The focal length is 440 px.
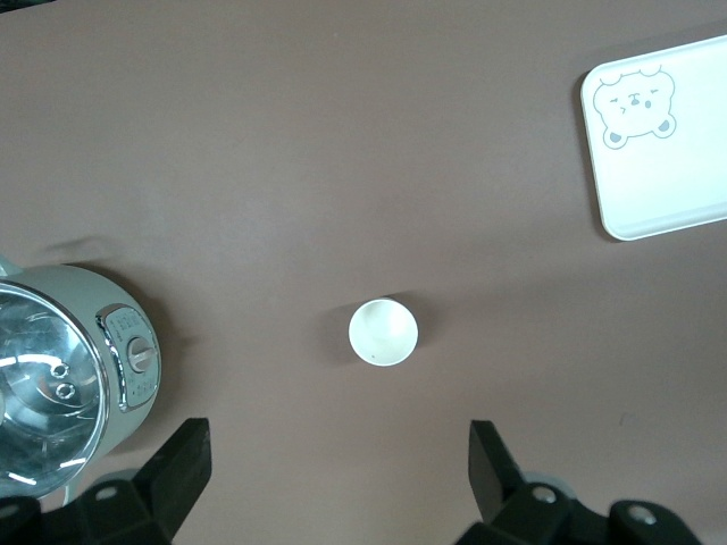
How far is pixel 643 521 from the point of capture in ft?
0.30

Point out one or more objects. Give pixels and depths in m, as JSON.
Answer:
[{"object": "pot", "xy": [125, 358], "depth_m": 0.474}]

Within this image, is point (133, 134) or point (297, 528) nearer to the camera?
point (133, 134)

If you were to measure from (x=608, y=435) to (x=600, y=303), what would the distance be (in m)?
0.18

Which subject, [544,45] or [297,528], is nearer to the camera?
[544,45]

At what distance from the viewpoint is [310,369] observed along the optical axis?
0.59 meters

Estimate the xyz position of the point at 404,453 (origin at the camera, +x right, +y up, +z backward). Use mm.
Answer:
(52, -240, -598)

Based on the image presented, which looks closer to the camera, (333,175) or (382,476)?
(333,175)

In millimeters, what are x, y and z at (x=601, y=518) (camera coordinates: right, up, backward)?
(56, -57, -103)

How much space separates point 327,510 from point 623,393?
1.423ft

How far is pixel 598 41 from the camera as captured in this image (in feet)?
1.78

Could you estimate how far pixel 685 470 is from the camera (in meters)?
0.60

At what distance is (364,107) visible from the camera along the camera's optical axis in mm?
552

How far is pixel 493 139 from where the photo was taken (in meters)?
0.56

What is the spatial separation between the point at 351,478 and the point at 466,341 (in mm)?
246

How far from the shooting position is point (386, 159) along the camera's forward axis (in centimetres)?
55.8

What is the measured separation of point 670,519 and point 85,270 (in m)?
0.61

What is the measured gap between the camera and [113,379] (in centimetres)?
46.1
